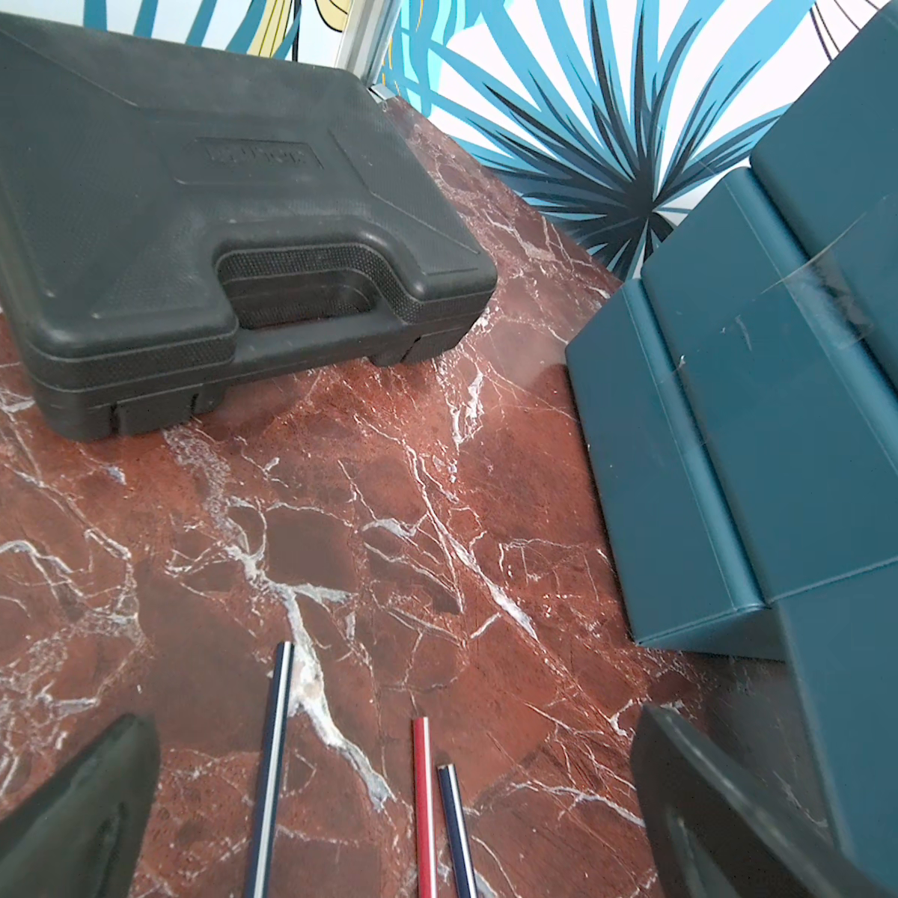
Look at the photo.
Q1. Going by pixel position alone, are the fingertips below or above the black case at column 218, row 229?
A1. Below.

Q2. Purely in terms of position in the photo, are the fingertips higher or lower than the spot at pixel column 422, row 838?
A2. Higher.

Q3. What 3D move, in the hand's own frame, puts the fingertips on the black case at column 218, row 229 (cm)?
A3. Left: 7.5 cm; up: 6.9 cm; forward: 16.8 cm.

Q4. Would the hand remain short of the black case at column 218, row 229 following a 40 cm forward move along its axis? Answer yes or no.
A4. No.

